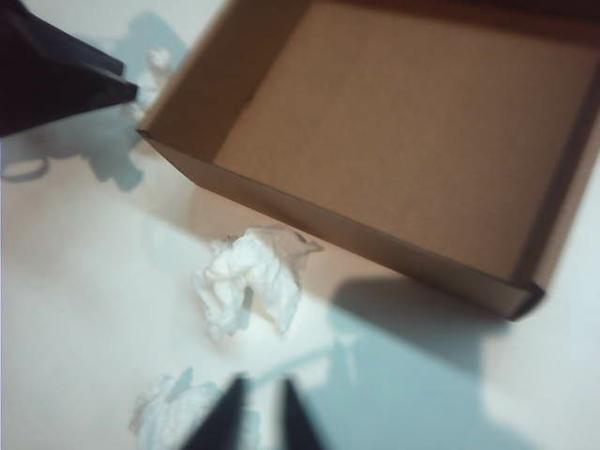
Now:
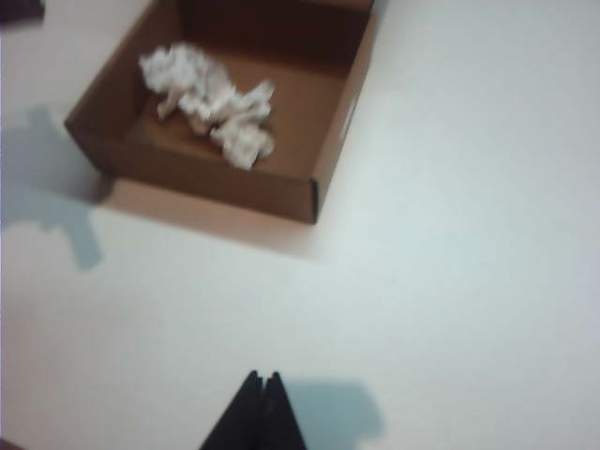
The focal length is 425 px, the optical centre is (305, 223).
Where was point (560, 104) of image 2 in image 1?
out of view
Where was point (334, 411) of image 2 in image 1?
out of view
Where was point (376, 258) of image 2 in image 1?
out of view
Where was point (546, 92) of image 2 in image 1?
out of view
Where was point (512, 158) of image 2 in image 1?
out of view
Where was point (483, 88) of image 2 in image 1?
out of view
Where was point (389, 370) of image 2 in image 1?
out of view
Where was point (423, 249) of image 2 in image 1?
out of view
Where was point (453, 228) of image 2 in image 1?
out of view
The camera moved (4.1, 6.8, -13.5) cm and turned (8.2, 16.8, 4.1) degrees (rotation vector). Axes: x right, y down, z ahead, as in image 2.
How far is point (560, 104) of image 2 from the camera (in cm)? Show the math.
Same point in image 1: out of view, so can't triangulate
Depth by eye ≈ 38.9 cm
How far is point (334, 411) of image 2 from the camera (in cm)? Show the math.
Same point in image 1: out of view, so can't triangulate
Depth by eye ≈ 28.1 cm
